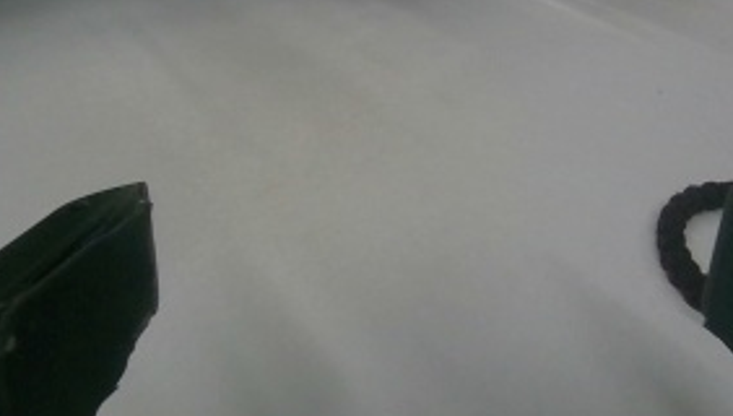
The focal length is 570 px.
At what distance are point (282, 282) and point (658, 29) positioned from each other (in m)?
0.222

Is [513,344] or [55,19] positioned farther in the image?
[55,19]

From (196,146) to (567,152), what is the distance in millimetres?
145

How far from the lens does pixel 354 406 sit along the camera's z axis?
0.151 m

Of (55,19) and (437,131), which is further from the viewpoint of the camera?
(55,19)

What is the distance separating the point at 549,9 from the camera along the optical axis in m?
0.288

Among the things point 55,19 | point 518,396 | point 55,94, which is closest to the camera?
point 518,396

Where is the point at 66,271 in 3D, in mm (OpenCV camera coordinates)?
(-35, 7, 67)

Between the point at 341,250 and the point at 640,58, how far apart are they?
17.1 centimetres

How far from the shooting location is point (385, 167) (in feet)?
0.696

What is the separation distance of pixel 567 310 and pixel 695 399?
3.8 centimetres

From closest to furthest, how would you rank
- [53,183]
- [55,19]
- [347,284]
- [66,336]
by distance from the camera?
[66,336] → [347,284] → [53,183] → [55,19]

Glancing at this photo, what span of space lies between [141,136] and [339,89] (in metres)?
0.085

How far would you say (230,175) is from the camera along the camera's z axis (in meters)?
0.214

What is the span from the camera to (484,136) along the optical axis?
0.727ft

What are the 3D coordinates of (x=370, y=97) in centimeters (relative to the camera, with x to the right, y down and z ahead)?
(0.2, -4.8, 24.3)

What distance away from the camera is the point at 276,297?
0.176m

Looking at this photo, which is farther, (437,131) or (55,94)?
(55,94)

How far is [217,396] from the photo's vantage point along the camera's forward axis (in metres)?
0.155

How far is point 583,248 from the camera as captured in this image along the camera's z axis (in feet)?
0.599

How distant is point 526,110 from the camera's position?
0.759 ft

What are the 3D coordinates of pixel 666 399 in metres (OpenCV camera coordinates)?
(0.078, 0.049, 0.148)

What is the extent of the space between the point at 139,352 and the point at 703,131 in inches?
8.53
